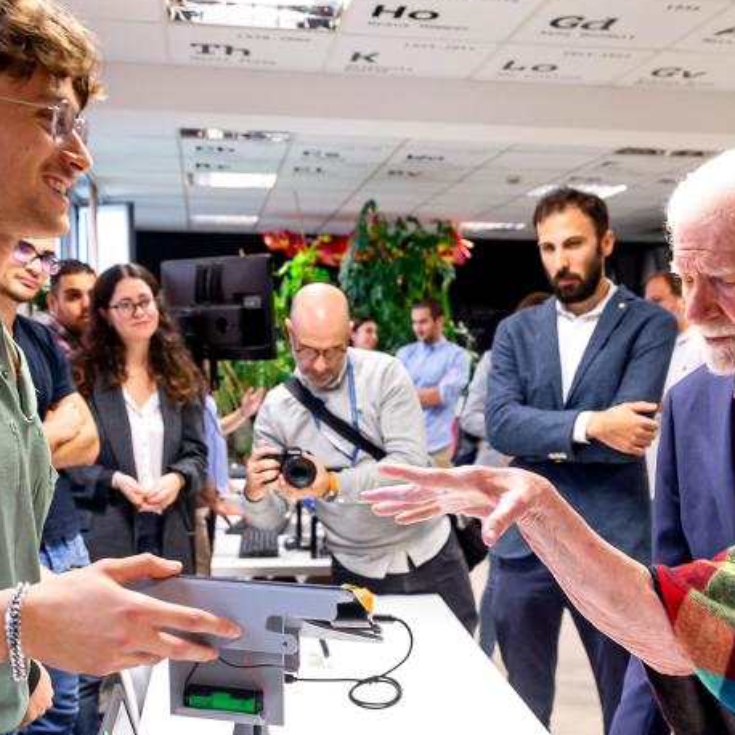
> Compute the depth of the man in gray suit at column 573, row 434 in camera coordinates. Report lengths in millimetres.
3433
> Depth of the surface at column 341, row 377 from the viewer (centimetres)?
399
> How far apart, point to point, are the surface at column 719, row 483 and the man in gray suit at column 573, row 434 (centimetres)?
111
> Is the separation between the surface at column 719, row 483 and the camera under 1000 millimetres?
no
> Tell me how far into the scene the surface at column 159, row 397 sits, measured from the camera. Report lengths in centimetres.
431
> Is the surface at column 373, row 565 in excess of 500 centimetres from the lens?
no
